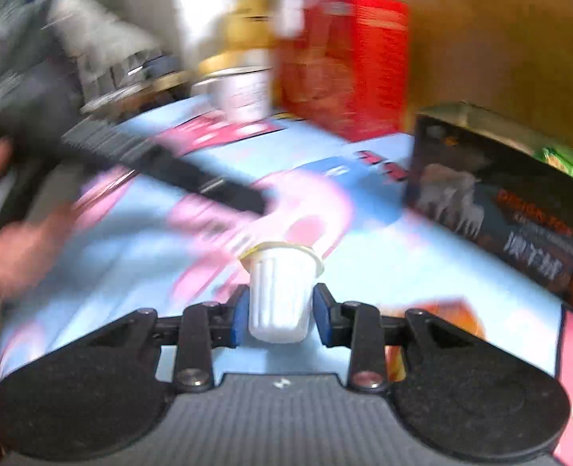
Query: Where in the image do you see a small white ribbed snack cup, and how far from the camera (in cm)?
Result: (280, 284), 12.3 cm
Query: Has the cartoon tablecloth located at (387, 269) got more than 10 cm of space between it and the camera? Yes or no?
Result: Yes
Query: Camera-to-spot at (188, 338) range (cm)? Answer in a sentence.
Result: Looking through the camera, the spot at (188, 338) is about 7.3 cm away.
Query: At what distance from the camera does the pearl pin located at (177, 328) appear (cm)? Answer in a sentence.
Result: I can't tell, because I don't see any pearl pin.
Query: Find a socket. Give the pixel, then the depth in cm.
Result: I don't see the socket anywhere in the frame.
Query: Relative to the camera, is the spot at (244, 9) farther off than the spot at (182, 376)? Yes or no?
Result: Yes
